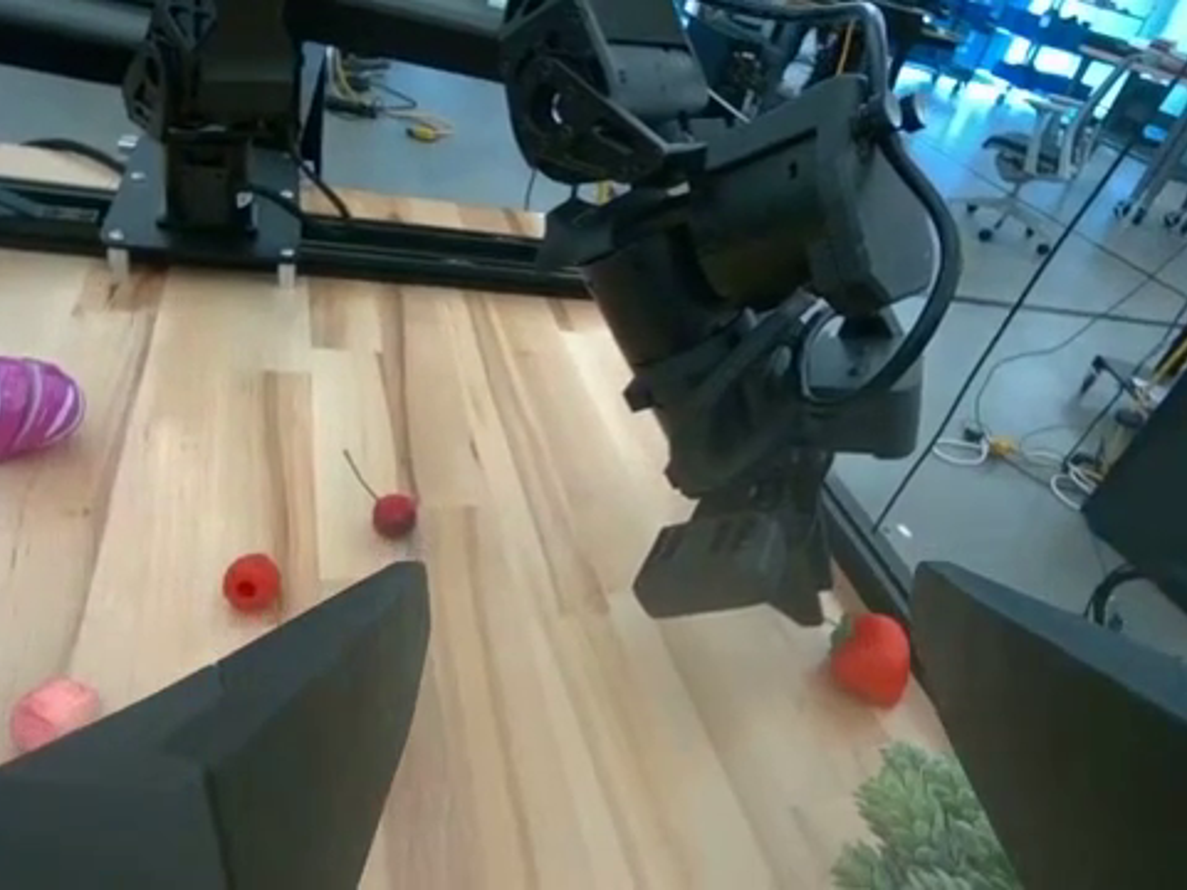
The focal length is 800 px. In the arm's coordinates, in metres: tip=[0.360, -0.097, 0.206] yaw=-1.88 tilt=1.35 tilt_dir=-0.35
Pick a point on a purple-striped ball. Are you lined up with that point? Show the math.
Purple-striped ball: pixel (11, 404)
Where the gripper would land if lowered straight down: below the picture
Offset right in the picture ≈ -0.255 m
Offset up in the picture ≈ 0.231 m
Picture right, in the arm's axes = (cos(yaw), sin(yaw)) = (cos(-1.88), sin(-1.88)) = (-0.304, -0.953)
Picture up, in the arm's axes = (-sin(yaw), cos(yaw)) = (0.953, -0.304)
Move = offset right * picture right + offset up * picture up = -0.255 * (-0.304, -0.953) + 0.231 * (0.953, -0.304) = (0.298, 0.173) m
Target = tip + move = (0.360, -0.097) + (0.298, 0.173) = (0.658, 0.076) m
Distance to move = sqrt(0.298^2 + 0.173^2) = 0.345 m
Lined up (within 0.02 m)? 0.345 >= 0.02, so no
